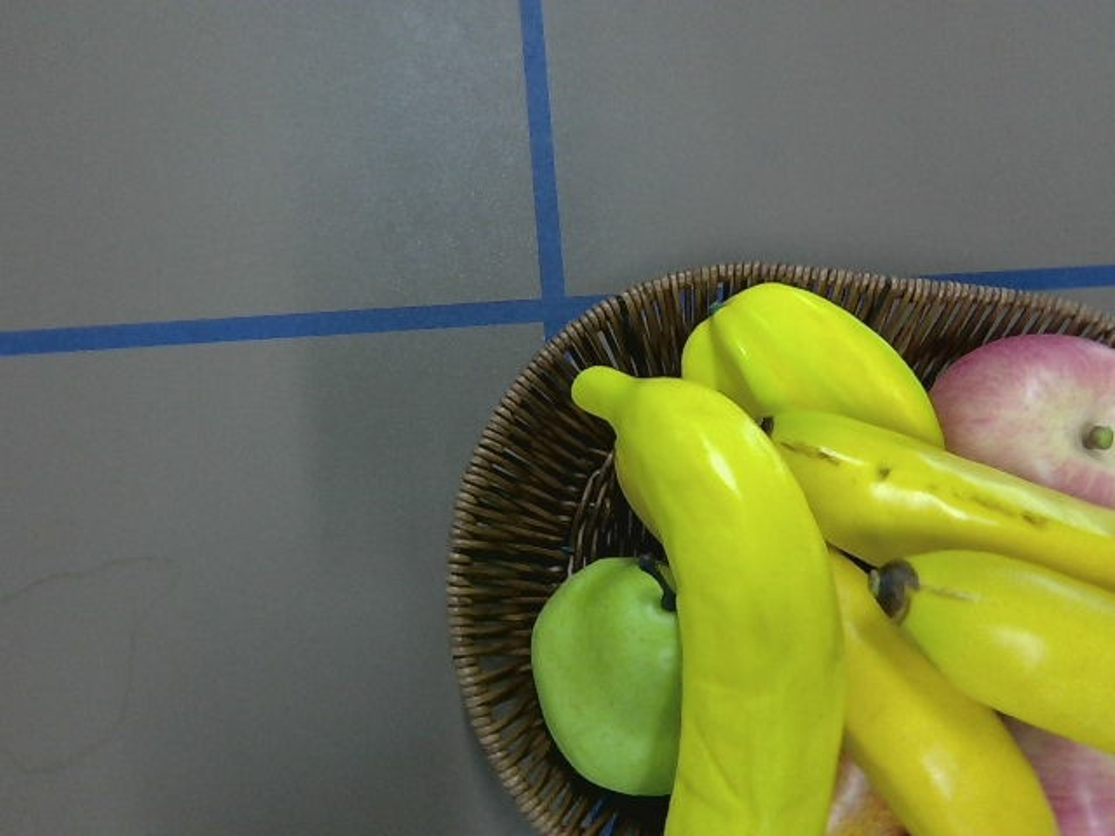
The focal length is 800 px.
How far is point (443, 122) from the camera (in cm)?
33.5
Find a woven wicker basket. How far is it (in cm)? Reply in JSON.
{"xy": [540, 509], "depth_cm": 28.3}
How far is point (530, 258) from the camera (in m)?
0.323
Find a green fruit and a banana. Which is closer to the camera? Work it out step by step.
Green fruit: pixel (605, 648), depth ≈ 21.4 cm
Banana: pixel (1020, 634), depth ≈ 17.1 cm
Depths: 17.1 < 21.4
Closer to the camera: banana
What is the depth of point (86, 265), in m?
0.315
